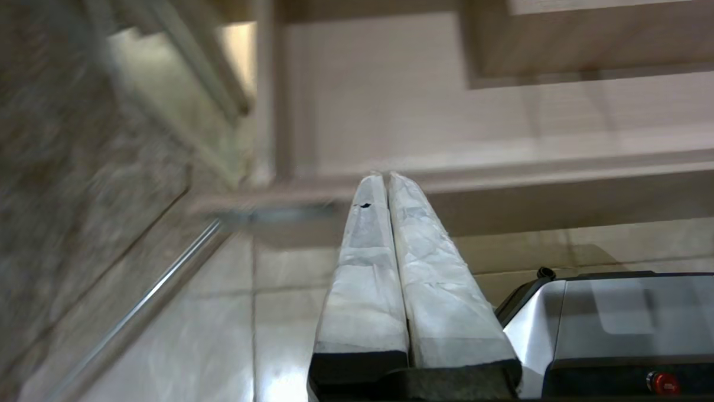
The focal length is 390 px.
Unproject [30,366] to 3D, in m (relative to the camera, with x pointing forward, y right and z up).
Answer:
(0.600, -0.518, -0.262)

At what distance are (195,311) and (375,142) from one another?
0.42m

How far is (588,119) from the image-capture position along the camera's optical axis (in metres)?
0.47

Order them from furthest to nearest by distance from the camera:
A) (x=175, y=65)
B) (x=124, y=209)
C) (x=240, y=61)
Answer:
1. (x=124, y=209)
2. (x=240, y=61)
3. (x=175, y=65)

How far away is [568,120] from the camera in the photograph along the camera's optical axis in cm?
47.2

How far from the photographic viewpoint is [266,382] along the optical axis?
0.60 metres

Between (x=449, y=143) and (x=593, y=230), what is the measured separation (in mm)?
394

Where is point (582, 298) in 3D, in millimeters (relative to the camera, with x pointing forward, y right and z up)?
(425, 247, -107)

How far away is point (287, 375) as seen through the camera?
1.996ft

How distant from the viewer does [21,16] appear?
770 mm

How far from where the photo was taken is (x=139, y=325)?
2.017 ft

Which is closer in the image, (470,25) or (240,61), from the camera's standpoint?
(470,25)

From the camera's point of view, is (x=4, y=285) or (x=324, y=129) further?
(x=4, y=285)

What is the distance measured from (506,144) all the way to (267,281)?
428 millimetres

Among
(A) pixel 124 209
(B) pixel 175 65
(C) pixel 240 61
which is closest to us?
(B) pixel 175 65

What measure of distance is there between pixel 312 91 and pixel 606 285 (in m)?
0.40

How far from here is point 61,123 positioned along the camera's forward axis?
2.312 ft

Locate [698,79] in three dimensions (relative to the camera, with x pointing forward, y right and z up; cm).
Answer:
(48.9, 42.5, 15.1)

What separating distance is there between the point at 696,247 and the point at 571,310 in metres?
0.44

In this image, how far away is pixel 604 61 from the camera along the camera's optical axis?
465mm

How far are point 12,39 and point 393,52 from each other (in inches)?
30.95

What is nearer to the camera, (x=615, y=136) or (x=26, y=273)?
(x=615, y=136)

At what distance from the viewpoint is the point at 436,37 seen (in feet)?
1.61
